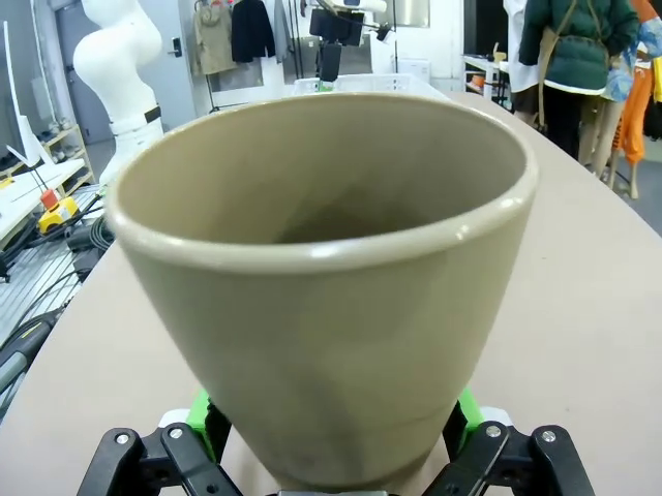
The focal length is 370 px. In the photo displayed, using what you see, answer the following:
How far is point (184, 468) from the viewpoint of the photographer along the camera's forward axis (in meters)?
0.08

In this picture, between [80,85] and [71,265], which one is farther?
[80,85]

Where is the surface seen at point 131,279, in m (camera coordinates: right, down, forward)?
(-0.177, 0.016, 0.301)

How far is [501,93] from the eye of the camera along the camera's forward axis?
239.2 cm

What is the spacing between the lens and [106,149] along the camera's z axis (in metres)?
3.70

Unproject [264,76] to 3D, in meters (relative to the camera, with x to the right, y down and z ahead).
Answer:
(-0.695, -1.905, 3.512)

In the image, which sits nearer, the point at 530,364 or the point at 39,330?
the point at 530,364

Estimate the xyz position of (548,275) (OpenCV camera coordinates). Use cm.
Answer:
(17.3, 1.1, 26.6)

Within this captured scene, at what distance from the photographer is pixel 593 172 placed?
5.756 ft

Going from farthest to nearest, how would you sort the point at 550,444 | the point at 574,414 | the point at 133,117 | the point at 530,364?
the point at 133,117, the point at 530,364, the point at 574,414, the point at 550,444

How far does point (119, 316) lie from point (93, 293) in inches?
2.07

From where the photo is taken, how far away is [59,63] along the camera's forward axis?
313.8 cm

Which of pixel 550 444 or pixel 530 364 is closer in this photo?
pixel 550 444

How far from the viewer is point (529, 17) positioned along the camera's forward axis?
1296 mm

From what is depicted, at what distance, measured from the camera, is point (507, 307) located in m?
0.24

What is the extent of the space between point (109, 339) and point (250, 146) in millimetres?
221

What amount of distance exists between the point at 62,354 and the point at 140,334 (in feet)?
0.23

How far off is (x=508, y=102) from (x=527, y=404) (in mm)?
2794

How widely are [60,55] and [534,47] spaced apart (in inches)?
188.44

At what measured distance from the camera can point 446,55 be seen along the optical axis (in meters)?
3.40

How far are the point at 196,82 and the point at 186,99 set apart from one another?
209 millimetres

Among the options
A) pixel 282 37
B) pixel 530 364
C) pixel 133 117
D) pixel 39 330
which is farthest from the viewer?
pixel 282 37

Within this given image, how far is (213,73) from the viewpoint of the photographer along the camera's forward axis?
11.306 feet
